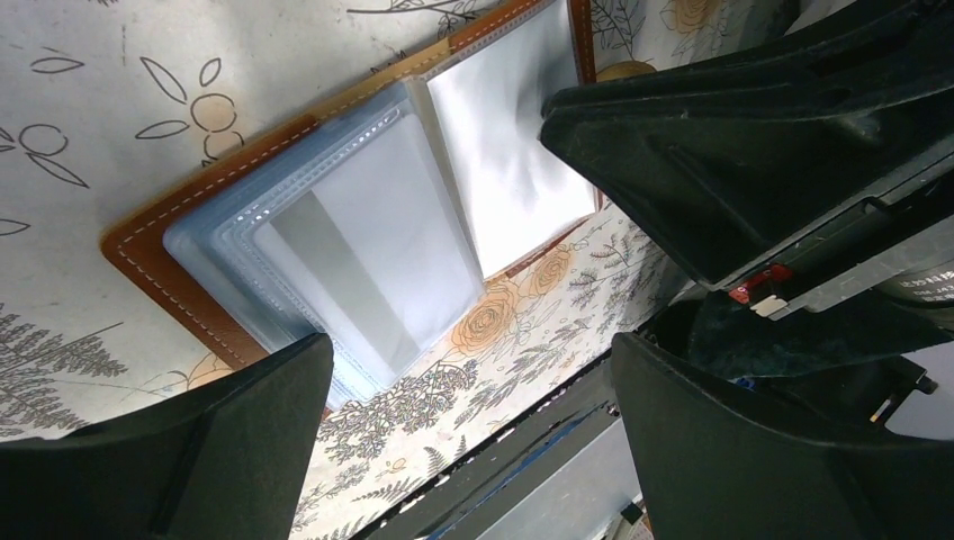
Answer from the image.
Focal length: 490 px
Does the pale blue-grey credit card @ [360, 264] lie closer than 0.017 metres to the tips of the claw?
no
